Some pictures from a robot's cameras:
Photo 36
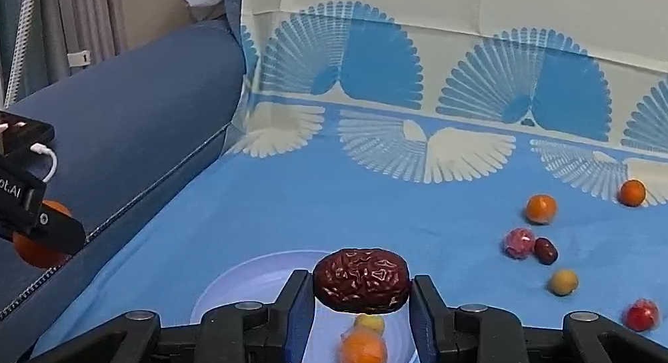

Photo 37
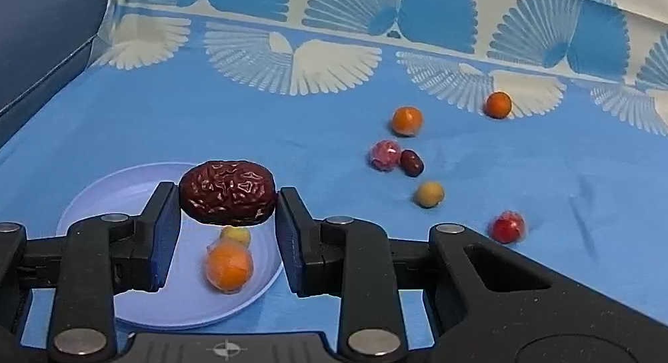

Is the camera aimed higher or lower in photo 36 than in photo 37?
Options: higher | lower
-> higher
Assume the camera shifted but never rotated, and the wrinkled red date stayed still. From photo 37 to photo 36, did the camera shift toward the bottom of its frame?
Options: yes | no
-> no
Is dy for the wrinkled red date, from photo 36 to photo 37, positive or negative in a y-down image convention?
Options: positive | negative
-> negative
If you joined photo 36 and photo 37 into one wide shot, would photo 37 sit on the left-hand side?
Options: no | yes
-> no
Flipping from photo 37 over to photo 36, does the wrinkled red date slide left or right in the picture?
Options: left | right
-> right
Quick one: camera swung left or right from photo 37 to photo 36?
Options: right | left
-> left
